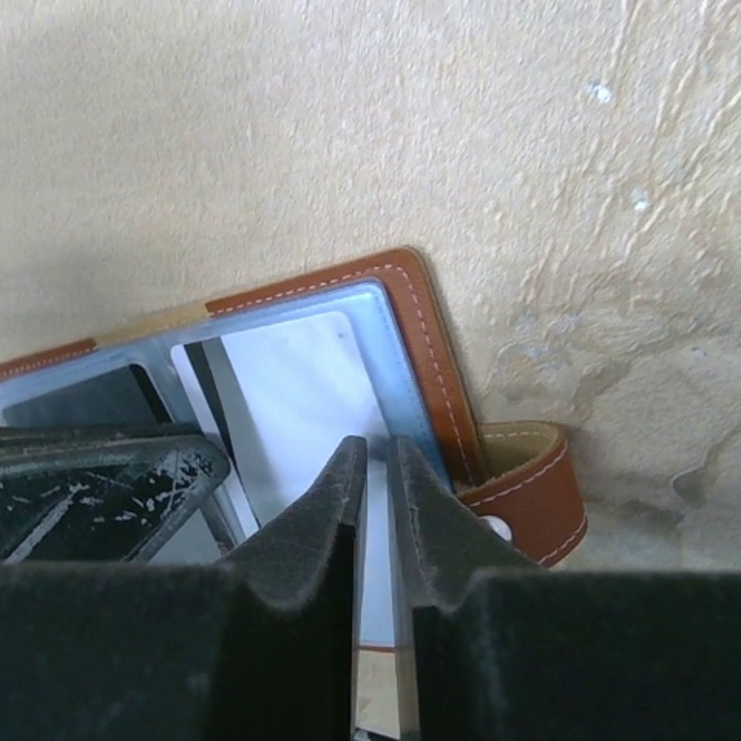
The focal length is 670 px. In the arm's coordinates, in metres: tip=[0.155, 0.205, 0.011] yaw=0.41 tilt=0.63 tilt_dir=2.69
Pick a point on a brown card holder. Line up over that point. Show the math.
Brown card holder: at (508, 466)
Spot straight below the gripper: (394, 430)
Error right in the image ≈ 0.028 m
Error up in the image ≈ 0.000 m
Image right, in the arm's axes = (cos(yaw), sin(yaw)) = (cos(0.41), sin(0.41)) = (0.917, 0.399)
Image up, in the arm's axes = (-sin(yaw), cos(yaw)) = (-0.399, 0.917)
Move = error right × image right + error up × image up = 0.028 × (0.917, 0.399) + 0.000 × (-0.399, 0.917) = (0.026, 0.011) m
Goal = tip + move = (0.155, 0.205) + (0.026, 0.011) = (0.181, 0.216) m
Distance to move = √(0.026² + 0.011²) = 0.028 m
Already lined up (within 0.02 m)? 0.028 ≥ 0.02, so no
